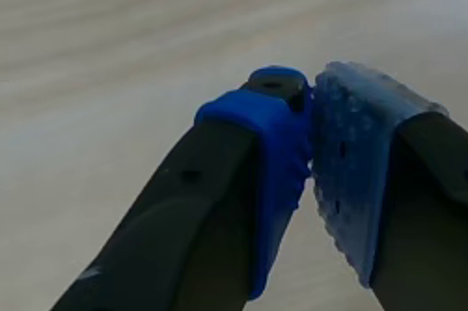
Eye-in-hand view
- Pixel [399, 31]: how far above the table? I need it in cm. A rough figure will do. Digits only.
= 0
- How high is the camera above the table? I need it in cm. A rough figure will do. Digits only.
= 18
